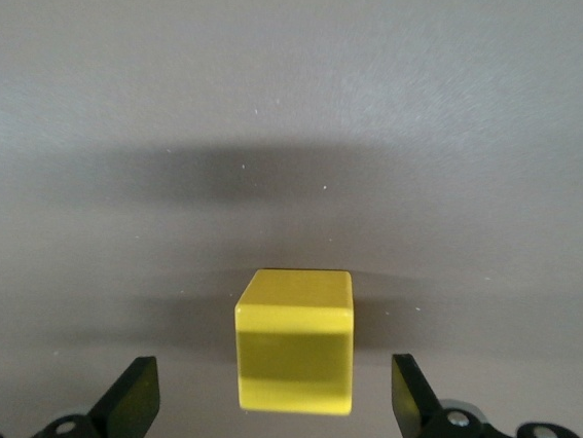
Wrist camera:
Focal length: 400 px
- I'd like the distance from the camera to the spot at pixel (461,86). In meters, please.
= 0.191
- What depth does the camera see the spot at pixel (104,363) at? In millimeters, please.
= 243
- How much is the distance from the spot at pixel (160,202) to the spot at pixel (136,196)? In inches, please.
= 0.6
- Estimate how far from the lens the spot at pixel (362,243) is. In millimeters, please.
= 211
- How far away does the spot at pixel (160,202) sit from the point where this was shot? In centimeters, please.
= 21.9
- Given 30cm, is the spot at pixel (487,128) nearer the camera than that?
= yes
